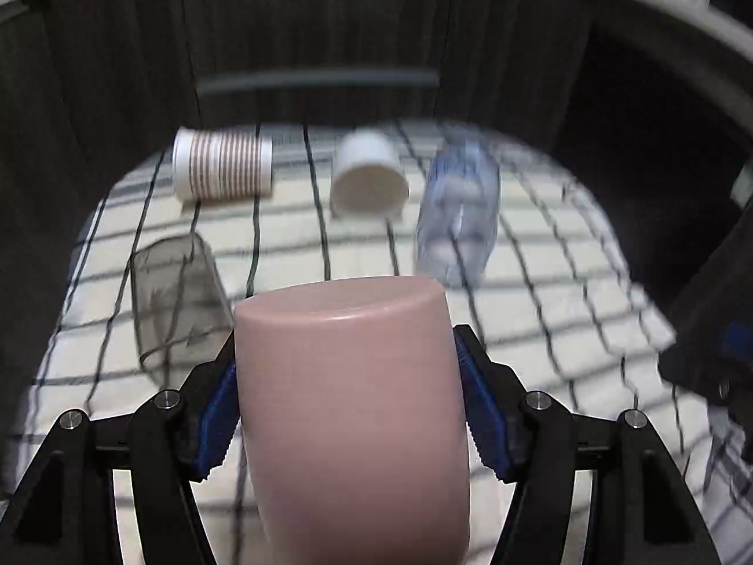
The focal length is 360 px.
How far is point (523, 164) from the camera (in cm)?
41.9
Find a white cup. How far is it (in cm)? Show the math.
Pixel: (367, 175)
Edges: (332, 172), (404, 175)
Apparent span = √((404 - 332)² + (175 - 172)²) = 72 px
Physical span ≈ 6.1 cm
Distance from the camera = focal length × physical span / apparent span = 360 × 6.1 / 72 = 30.5 cm
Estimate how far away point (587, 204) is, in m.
0.371
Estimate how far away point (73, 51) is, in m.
0.566
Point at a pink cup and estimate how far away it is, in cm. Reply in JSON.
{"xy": [354, 418], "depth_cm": 6.8}
